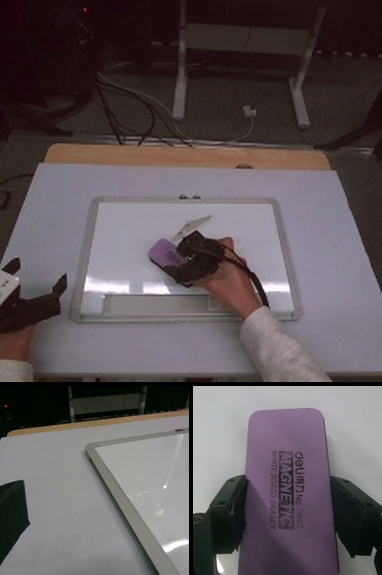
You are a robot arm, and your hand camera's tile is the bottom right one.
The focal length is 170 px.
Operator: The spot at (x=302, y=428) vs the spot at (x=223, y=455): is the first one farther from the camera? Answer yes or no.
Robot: no
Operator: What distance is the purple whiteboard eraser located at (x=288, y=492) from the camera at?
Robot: Its depth is about 3.4 inches.
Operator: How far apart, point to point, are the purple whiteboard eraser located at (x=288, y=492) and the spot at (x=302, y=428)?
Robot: It comes to 1.5 inches.
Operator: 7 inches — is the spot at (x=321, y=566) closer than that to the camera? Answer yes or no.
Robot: yes
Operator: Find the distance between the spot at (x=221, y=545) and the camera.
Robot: Approximately 2.8 inches.
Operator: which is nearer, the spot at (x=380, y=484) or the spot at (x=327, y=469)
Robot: The spot at (x=327, y=469) is closer.
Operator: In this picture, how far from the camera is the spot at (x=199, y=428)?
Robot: I'd estimate 5.6 inches.
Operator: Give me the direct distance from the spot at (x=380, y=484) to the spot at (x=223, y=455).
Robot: They're about 4.8 inches apart.
